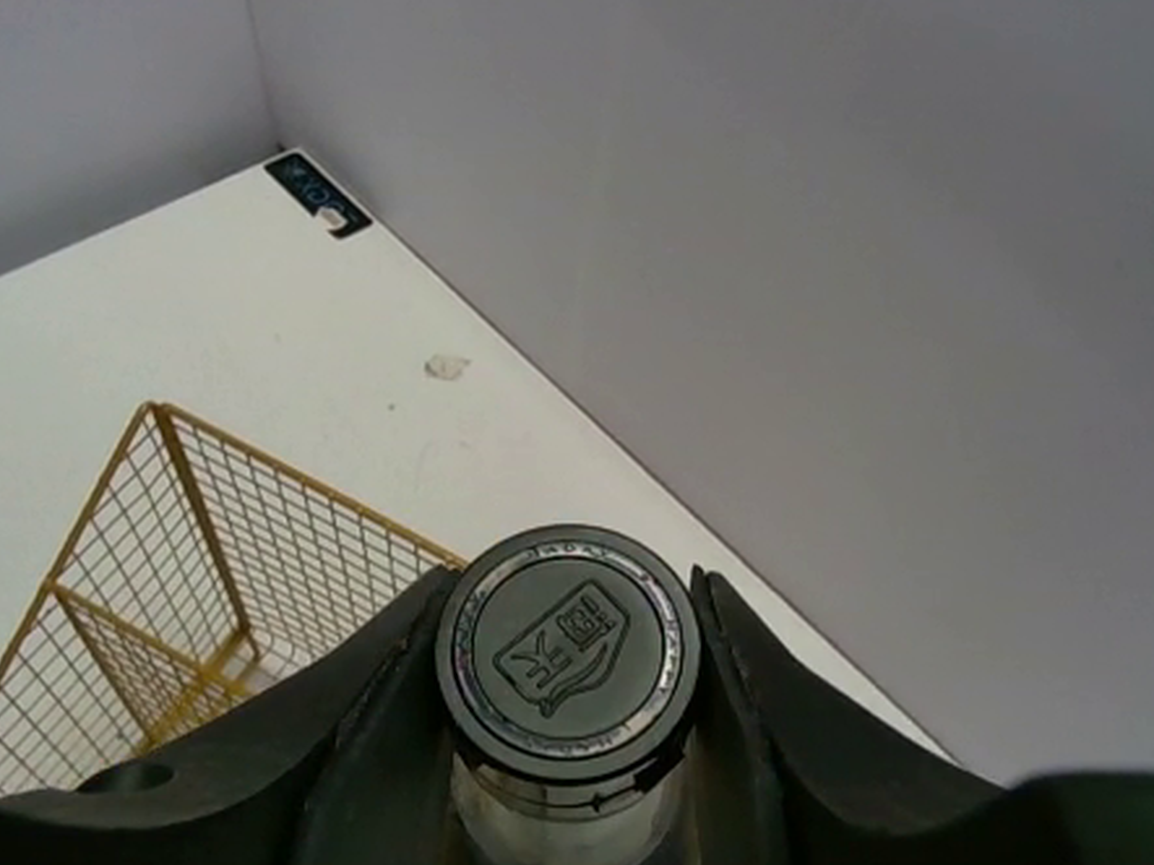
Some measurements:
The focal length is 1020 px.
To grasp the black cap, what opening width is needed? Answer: 29 millimetres
